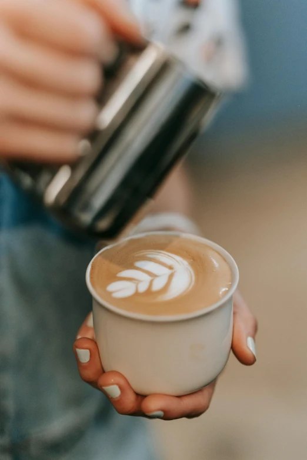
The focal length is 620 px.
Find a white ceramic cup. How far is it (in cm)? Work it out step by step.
Position in the image: (166, 339)
Edges: (99, 350), (231, 329)
Size in pixels = √((231 − 99)² + (350 − 329)²) = 134 px
Actual size ≈ 7.7 cm
Distance = focal length × actual size ÷ size in pixels = 620 × 7.7 ÷ 134 = 35.6 cm
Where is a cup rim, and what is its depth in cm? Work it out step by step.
Position in the image: (167, 316)
Edges: (90, 292), (238, 273)
Size in pixels = √((238 − 90)² + (292 − 273)²) = 149 px
Actual size ≈ 8.5 cm
Distance = focal length × actual size ÷ size in pixels = 620 × 8.5 ÷ 149 = 35.4 cm
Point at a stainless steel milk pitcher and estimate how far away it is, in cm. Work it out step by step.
Position in the image: (124, 144)
Edges: (61, 220), (186, 70)
Size in pixels = √((186 − 61)² + (220 − 70)²) = 195 px
Actual size ≈ 11.3 cm
Distance = focal length × actual size ÷ size in pixels = 620 × 11.3 ÷ 195 = 35.9 cm
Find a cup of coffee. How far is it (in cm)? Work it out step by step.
Position in the image: (163, 310)
Edges: (152, 232), (174, 395)
Size in pixels = √((174 − 152)² + (395 − 232)²) = 164 px
Actual size ≈ 9.8 cm
Distance = focal length × actual size ÷ size in pixels = 620 × 9.8 ÷ 164 = 37.0 cm
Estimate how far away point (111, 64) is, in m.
0.35
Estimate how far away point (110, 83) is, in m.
0.35
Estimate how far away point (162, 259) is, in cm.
40.1
